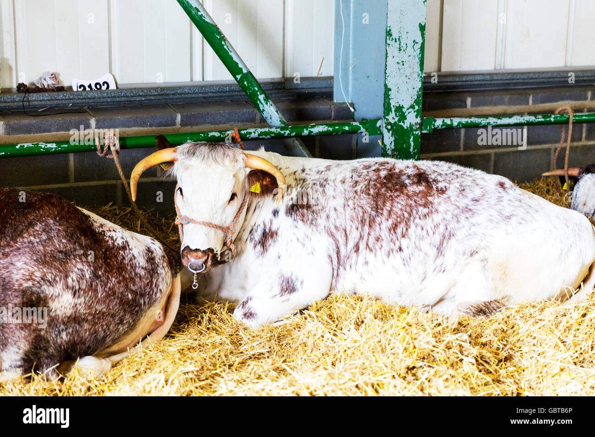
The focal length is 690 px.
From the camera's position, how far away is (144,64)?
491cm

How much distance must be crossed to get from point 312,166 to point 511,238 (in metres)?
1.14

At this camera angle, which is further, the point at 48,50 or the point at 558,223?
the point at 48,50

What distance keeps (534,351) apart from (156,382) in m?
1.66

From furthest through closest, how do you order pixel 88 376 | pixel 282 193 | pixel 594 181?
pixel 594 181, pixel 282 193, pixel 88 376

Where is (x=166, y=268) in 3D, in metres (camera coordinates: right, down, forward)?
(-0.62, 0.24, 3.28)

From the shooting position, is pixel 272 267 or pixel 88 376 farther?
pixel 272 267

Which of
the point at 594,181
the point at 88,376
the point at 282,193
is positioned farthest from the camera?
the point at 594,181

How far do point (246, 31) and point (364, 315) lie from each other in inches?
107

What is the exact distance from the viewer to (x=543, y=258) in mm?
3545

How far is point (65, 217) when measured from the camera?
301 cm

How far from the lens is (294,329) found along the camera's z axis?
3330mm

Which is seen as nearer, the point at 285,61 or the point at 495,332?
the point at 495,332

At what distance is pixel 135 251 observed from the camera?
10.4 ft

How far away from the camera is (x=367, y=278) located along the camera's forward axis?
11.7ft

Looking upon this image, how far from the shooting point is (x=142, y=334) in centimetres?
323

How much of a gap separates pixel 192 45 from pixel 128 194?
4.49 ft

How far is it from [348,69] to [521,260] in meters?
2.23

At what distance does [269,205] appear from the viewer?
12.0 feet

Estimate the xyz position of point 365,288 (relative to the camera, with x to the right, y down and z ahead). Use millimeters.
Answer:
(353, 367, 3584)

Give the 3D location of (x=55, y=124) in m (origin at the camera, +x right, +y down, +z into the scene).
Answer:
(-1.57, -0.61, 4.46)

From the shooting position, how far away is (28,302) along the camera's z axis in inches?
107

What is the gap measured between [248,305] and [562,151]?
4076 mm
